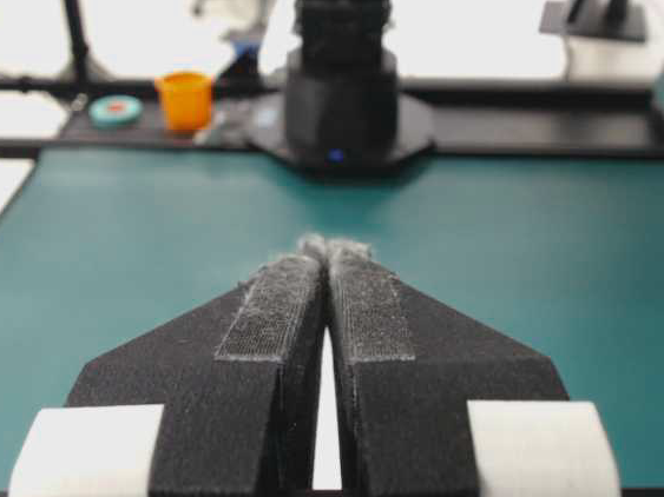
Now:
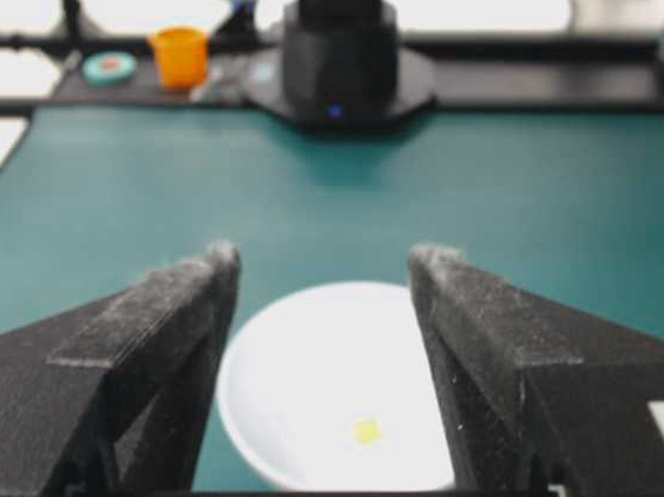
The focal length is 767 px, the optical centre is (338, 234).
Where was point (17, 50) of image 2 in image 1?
[25, 92]
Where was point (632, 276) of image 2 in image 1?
[627, 320]
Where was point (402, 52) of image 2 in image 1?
[402, 99]
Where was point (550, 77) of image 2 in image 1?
[547, 124]
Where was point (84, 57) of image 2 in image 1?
[91, 99]
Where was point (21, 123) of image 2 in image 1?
[27, 164]
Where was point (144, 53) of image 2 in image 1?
[150, 97]
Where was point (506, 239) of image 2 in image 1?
[503, 283]
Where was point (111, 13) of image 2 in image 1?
[118, 57]
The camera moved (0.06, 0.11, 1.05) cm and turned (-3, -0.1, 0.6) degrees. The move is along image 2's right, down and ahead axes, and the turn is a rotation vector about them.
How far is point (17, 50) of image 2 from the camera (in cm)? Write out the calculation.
Same point in image 1: (25, 92)
Lens distortion: small
With the camera's turn undone = (25, 92) rotated by (3, 0.1, -0.6) degrees = (21, 53)
Shift in x = 21 − 17 = 4 px, too small to triangulate
Depth by eye ≈ 92.8 cm
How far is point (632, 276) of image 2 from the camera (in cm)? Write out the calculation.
Same point in image 1: (627, 320)
Lens distortion: small
With the camera's turn undone = (627, 320) rotated by (3, 0.1, -0.6) degrees = (628, 277)
Shift in x = 628 − 632 = -4 px, too small to triangulate
Depth by eye ≈ 58.1 cm
